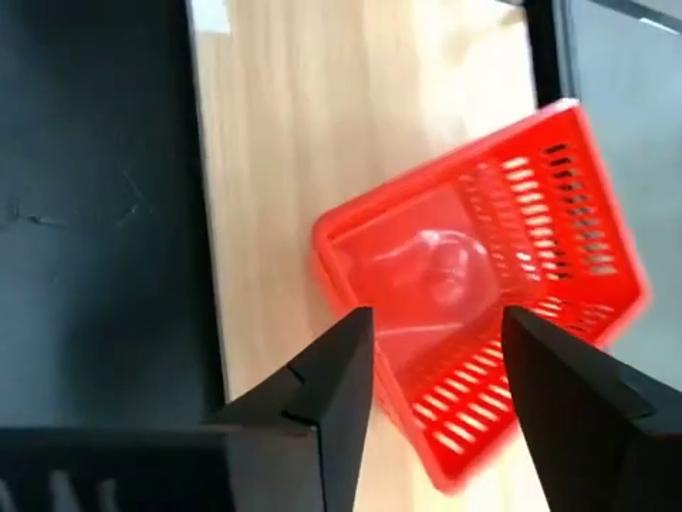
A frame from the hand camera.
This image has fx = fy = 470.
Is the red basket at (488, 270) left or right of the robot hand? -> right
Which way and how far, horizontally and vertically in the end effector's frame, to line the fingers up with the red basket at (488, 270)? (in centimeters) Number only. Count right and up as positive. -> (3.6, -4.9)
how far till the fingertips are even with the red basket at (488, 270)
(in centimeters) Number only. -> 15.5
